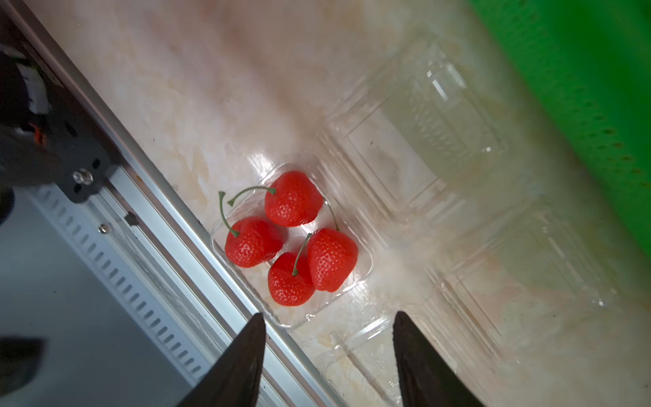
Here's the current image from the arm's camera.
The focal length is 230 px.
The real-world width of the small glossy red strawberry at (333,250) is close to 0.036 m.
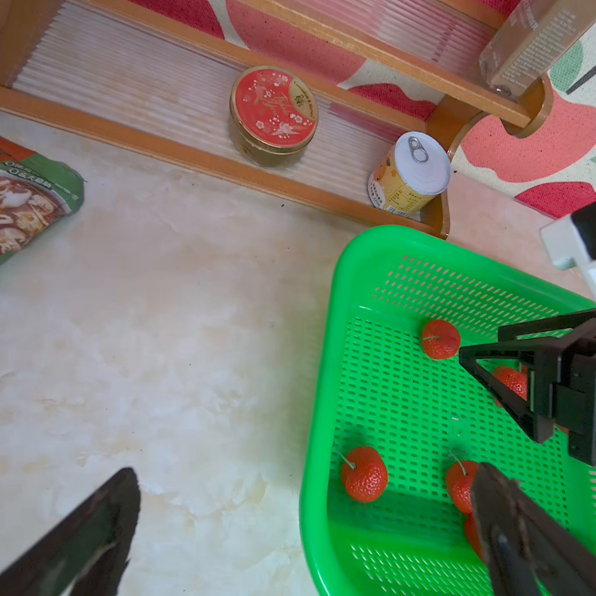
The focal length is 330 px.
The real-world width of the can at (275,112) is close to 0.097 m.
